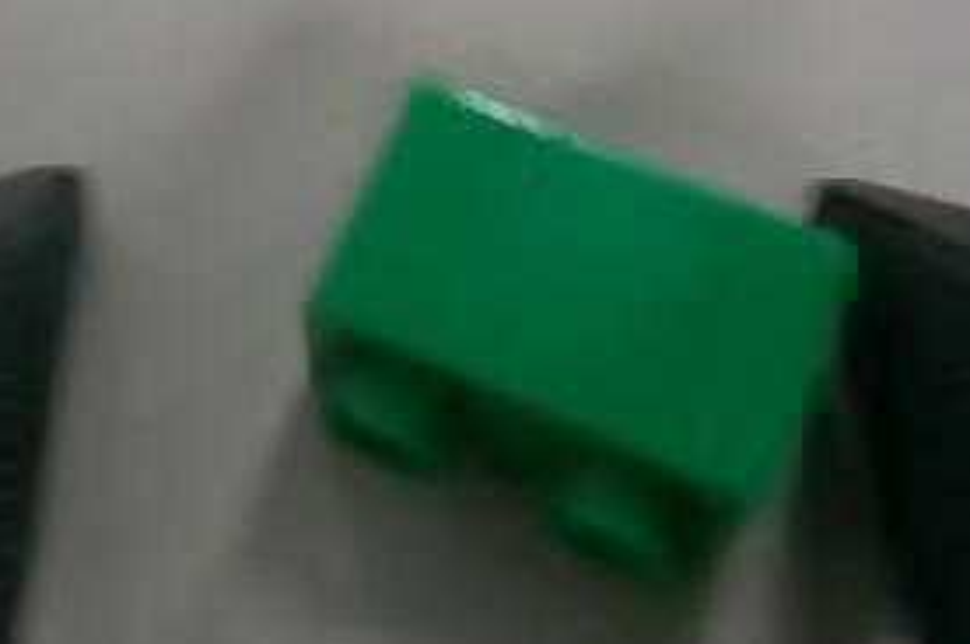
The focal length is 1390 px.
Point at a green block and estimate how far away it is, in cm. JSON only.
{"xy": [551, 309], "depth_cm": 8.5}
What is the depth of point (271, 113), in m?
0.106
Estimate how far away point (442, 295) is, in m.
0.086
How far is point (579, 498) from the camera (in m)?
0.085
